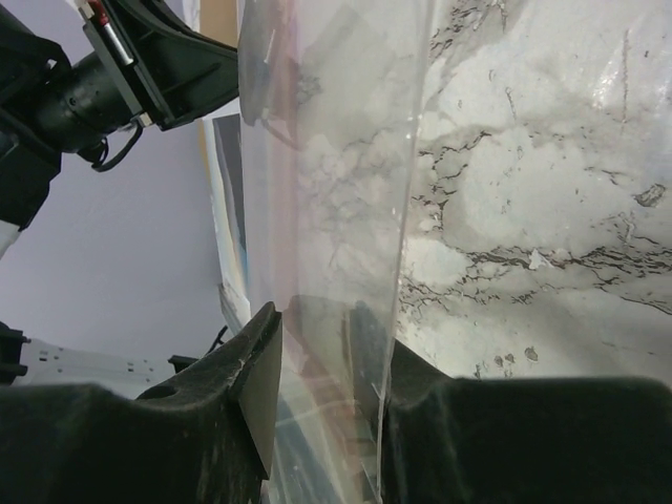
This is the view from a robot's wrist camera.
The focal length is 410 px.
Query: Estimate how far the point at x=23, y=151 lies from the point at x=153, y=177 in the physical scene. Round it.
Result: Roughly 48 cm.
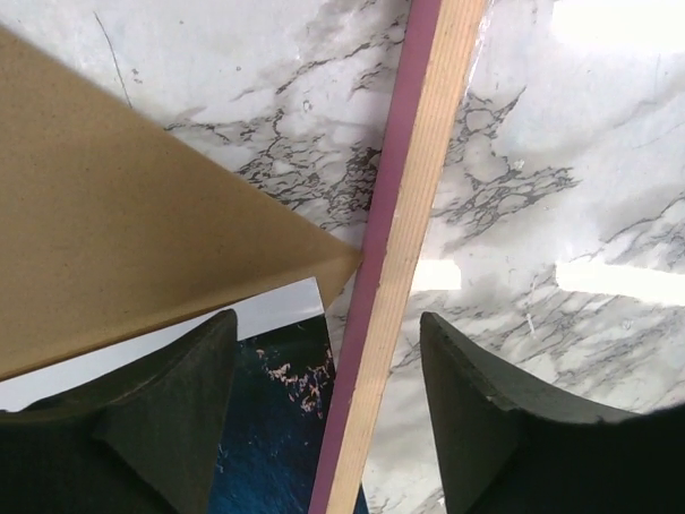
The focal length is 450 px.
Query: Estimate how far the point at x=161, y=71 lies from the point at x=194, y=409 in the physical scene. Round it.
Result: Roughly 10 cm.
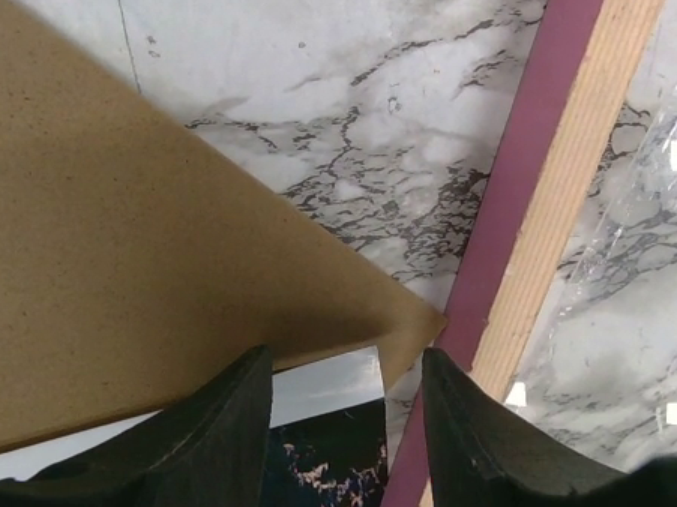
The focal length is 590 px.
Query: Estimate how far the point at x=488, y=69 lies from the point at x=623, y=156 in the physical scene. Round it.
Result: Roughly 5 cm.
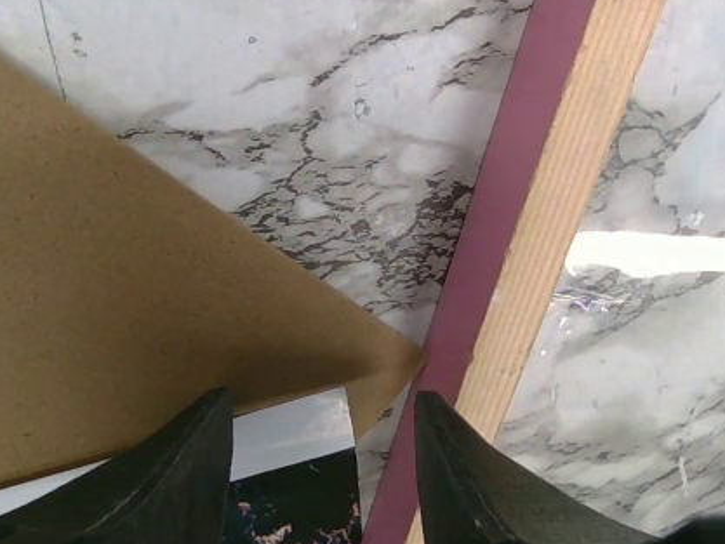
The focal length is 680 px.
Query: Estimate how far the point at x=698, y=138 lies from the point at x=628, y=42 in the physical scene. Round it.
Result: Roughly 5 cm.
